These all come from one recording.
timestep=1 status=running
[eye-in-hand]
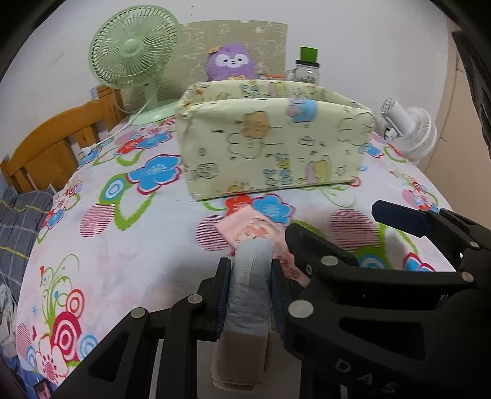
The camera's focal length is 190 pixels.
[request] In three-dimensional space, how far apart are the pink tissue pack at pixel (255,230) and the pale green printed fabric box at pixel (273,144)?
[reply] approx 7.3 cm
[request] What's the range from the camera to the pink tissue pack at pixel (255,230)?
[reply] Roughly 15.3 cm.
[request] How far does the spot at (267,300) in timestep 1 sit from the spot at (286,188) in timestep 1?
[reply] That's roughly 13.4 cm.
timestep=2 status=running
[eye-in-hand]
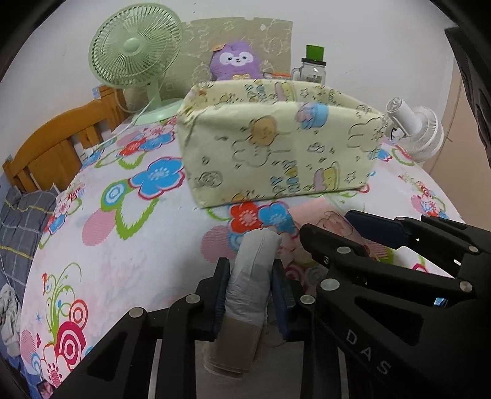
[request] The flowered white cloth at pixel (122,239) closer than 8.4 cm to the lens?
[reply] No
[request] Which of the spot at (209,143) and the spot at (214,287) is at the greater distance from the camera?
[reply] I think the spot at (209,143).
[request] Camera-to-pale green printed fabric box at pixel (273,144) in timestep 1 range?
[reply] 15.1 cm or so.
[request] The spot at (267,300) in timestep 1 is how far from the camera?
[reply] It's about 9.6 cm away.
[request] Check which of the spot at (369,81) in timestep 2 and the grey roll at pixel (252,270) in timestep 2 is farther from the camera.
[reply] The spot at (369,81) in timestep 2, I'd say.
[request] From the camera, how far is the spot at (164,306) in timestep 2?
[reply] Close to 12.1 cm.
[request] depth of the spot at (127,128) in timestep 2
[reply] The depth is 37.5 cm.
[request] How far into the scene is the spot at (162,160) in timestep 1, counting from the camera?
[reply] It's 25.2 cm away.
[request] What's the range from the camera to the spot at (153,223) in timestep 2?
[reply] Roughly 17.4 cm from the viewpoint.
